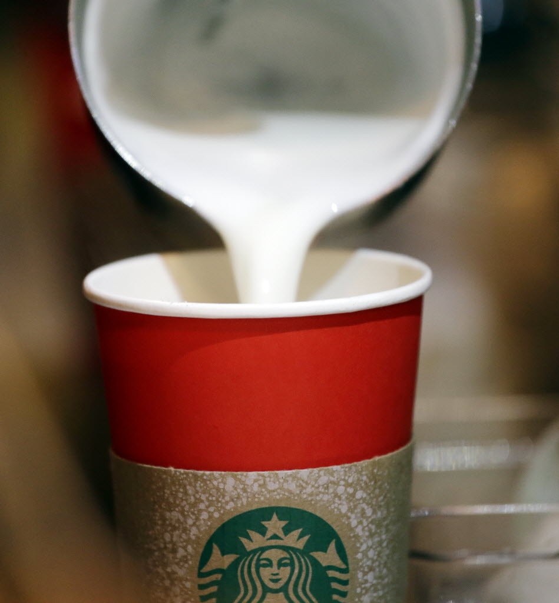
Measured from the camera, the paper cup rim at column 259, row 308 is 25.6 cm away.
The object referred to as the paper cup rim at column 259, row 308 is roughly 8.9 cm long.
